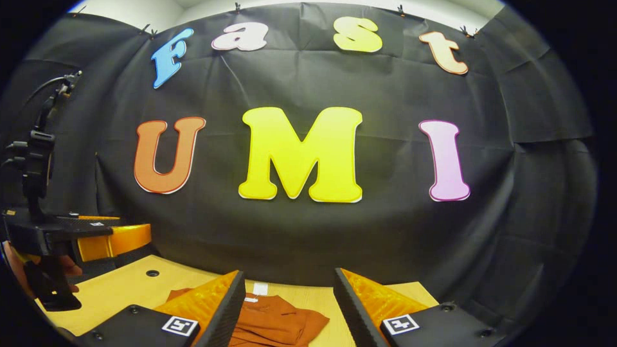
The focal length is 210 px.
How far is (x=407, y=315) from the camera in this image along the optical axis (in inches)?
2.59

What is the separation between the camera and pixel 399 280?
1.945 ft

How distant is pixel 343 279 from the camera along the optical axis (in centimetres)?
11.9

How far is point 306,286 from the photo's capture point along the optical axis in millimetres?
602

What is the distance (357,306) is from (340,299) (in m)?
0.033

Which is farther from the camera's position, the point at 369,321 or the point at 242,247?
the point at 242,247

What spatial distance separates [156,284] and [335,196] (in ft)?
2.119

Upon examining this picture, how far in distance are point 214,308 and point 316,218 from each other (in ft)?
1.616

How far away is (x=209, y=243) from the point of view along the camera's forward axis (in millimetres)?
578

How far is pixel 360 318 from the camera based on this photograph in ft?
0.249

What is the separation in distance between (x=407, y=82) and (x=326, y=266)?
772 millimetres

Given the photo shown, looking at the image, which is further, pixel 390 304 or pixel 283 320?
pixel 283 320

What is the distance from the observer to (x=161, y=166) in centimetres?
57.6

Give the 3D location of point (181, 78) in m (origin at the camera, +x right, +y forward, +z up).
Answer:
(-0.475, 0.604, 0.425)

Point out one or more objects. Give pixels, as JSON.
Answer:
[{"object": "table", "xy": [123, 287]}]

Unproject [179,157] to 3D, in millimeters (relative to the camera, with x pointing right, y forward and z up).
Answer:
(-424, 586, 67)

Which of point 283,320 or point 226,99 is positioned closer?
point 283,320

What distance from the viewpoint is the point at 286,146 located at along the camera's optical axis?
0.578 m
